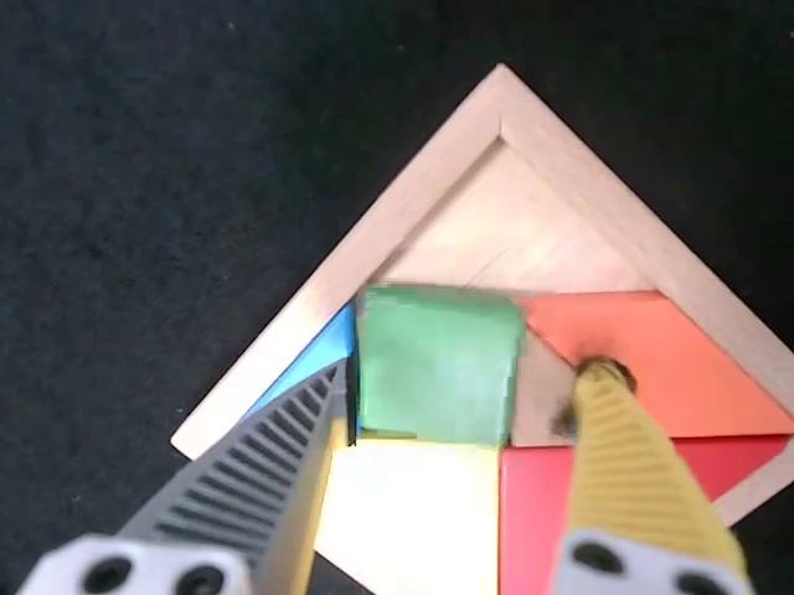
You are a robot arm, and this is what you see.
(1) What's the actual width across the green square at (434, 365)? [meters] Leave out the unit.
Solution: 0.035
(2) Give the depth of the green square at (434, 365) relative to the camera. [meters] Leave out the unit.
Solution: 0.128
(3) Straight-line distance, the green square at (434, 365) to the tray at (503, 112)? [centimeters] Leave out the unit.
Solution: 5.6
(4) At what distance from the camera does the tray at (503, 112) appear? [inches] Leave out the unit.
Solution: 4.3
